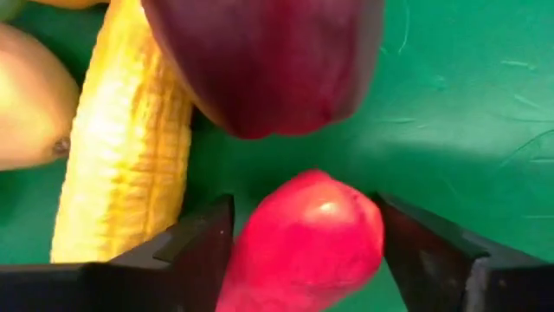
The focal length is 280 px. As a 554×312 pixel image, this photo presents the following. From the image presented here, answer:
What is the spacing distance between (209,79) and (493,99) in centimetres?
9.5

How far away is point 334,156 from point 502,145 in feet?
0.190

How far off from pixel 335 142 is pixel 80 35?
12.1 cm

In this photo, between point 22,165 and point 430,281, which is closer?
point 430,281

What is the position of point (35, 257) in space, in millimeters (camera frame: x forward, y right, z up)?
(149, -133, -54)

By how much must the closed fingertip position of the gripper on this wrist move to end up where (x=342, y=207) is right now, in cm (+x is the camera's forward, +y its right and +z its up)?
(-2.5, 0.7, 0.3)

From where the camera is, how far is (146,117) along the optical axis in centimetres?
9.0

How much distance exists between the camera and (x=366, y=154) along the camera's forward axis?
107 millimetres

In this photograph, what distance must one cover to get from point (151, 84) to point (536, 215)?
0.454 feet

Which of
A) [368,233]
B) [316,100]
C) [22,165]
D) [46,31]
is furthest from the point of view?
[46,31]

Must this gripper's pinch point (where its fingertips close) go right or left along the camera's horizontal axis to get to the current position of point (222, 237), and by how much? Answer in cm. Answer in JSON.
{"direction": "left", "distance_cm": 3.0}

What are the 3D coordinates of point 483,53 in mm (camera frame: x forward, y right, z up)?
(94, 68, 35)

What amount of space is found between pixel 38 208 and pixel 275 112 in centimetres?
15.2

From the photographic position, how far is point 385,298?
114 mm

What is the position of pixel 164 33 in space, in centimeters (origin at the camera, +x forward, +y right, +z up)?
(5.8, -2.5, 2.6)

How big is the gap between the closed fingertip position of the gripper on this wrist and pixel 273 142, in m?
0.029

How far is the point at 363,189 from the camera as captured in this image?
109 mm

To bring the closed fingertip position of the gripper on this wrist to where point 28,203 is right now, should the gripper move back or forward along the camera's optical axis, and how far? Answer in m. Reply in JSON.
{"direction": "forward", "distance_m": 0.035}

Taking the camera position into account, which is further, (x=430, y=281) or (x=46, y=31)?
(x=46, y=31)

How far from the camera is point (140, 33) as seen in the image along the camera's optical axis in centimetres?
8.5

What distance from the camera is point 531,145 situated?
9.5cm

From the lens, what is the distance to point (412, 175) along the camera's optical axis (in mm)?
105

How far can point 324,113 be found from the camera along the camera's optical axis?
6.6 centimetres

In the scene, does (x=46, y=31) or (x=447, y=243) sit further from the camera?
(x=46, y=31)

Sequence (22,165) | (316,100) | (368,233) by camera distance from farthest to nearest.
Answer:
(22,165)
(368,233)
(316,100)

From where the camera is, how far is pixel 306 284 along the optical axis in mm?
85

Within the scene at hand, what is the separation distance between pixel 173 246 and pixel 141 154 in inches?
1.52
